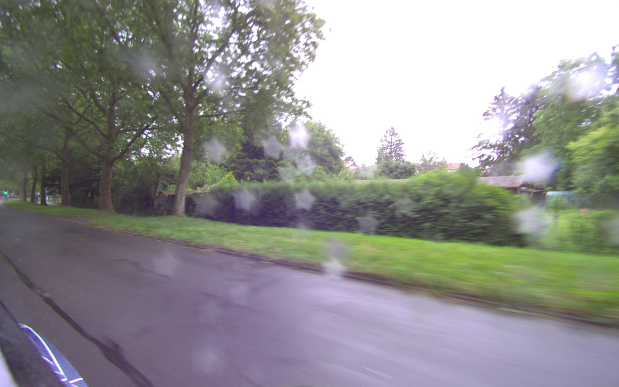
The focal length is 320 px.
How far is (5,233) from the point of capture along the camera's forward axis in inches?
506

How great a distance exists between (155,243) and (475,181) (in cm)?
1179

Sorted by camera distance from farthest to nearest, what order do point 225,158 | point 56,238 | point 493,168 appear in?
point 493,168 → point 225,158 → point 56,238

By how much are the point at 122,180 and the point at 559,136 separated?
54036 millimetres

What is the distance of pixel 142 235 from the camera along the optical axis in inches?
460

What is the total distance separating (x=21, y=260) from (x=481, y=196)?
13677 mm

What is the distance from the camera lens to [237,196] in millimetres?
21478

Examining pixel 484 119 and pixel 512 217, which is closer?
pixel 512 217

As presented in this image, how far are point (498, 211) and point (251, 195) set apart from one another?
44.5ft

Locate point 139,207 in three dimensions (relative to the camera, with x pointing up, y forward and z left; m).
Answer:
(-1.56, 35.04, 17.99)

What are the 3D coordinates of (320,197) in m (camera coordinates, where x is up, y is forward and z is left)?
(-0.25, 16.67, -0.81)

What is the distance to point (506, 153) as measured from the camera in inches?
2089

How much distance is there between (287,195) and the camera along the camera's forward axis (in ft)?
59.9

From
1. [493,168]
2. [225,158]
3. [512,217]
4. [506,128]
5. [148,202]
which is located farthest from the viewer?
[493,168]

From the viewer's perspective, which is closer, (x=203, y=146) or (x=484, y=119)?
(x=203, y=146)

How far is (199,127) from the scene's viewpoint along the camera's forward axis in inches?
939

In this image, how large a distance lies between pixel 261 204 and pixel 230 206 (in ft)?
11.0

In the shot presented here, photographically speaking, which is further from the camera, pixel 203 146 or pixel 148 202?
pixel 148 202

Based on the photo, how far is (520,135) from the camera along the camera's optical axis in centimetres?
5472

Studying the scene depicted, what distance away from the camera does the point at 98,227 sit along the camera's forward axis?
1469 cm

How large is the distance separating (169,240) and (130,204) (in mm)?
30496

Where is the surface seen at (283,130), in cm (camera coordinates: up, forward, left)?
(400, 2148, 144)

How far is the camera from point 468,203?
1184cm
